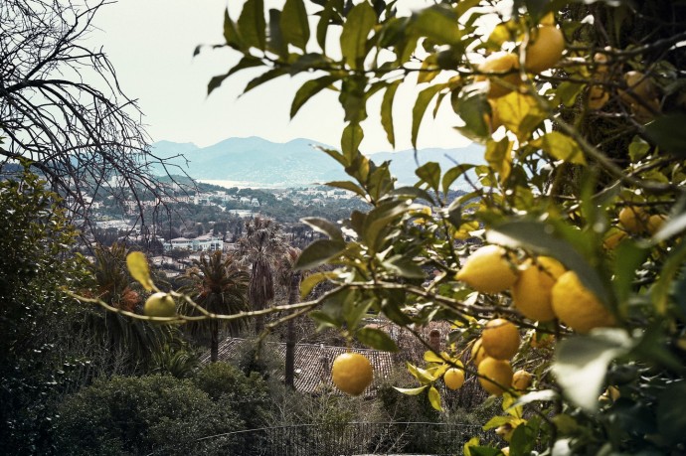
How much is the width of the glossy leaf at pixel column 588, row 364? 57 millimetres
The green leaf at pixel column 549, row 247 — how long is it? 131 millimetres
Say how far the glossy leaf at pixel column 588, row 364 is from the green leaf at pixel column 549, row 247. 121 millimetres
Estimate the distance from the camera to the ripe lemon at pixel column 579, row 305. 744 millimetres
